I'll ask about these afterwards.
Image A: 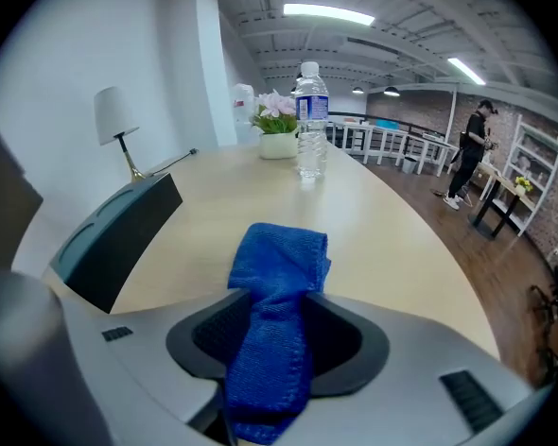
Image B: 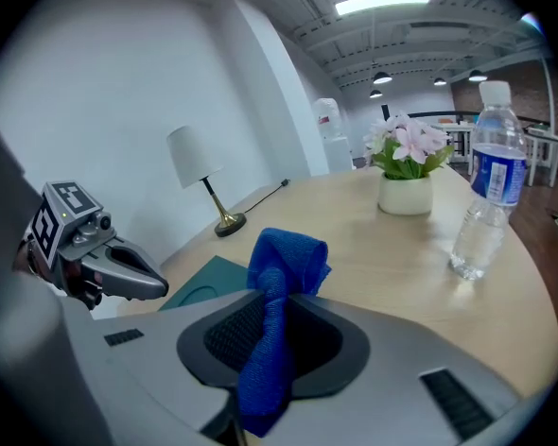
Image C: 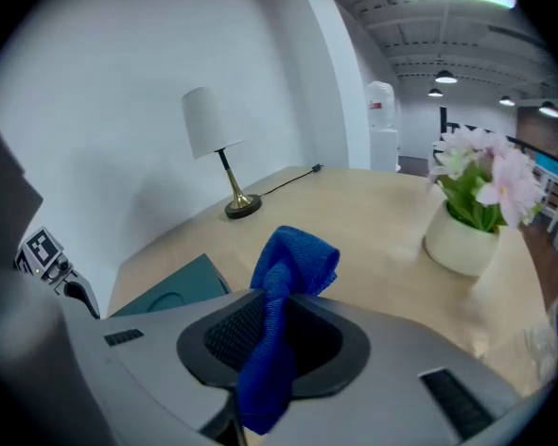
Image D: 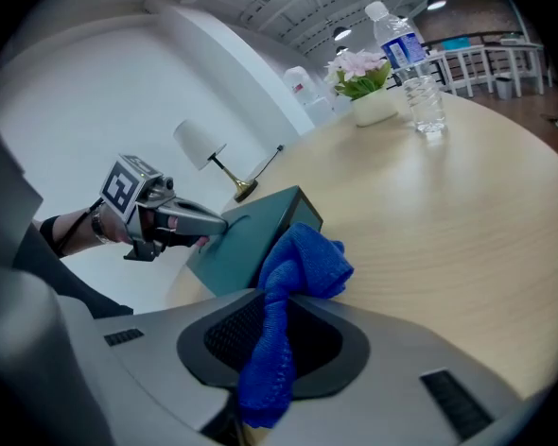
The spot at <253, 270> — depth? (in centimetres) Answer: Somewhere near 12.0 centimetres.
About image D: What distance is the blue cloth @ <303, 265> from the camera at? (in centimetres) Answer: I'd estimate 10.7 centimetres.
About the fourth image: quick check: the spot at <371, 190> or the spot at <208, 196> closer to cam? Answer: It looks like the spot at <371, 190> is nearer.
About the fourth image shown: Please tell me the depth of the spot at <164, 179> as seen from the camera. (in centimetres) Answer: 18.9 centimetres or so.
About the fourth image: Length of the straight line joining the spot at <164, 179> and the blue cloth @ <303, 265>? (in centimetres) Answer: Around 24.3 centimetres, point to point.
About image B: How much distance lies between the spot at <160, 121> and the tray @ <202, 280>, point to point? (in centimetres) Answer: Straight line: 74.7 centimetres.
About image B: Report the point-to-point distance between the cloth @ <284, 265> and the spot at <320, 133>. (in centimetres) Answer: Estimated: 173.0 centimetres.
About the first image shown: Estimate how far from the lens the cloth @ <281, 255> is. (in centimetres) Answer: The depth is 11.3 centimetres.
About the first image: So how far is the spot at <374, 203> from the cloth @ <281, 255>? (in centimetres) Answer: Just about 19.7 centimetres.
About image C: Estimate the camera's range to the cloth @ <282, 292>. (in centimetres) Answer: Approximately 10.2 centimetres.
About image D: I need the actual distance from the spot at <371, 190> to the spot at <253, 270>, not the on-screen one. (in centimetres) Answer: Estimated: 18.5 centimetres.
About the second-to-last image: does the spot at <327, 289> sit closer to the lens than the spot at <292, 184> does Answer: yep
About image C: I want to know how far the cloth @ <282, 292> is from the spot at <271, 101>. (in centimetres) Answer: Looks like 91.3 centimetres.
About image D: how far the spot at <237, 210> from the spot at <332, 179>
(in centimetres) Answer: Straight line: 18.9 centimetres.
